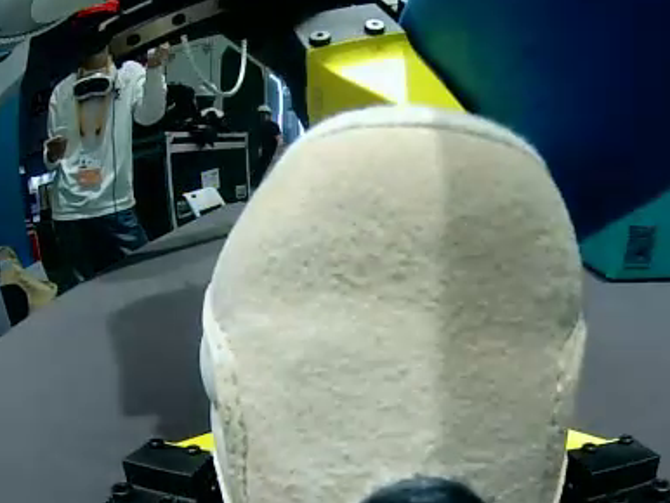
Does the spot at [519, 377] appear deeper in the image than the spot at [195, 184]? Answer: No.
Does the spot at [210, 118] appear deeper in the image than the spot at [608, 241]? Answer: Yes.
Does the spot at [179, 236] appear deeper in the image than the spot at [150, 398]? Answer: Yes.
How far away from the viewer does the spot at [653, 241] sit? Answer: 278 millimeters.
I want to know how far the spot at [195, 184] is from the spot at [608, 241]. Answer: 2249 millimeters.
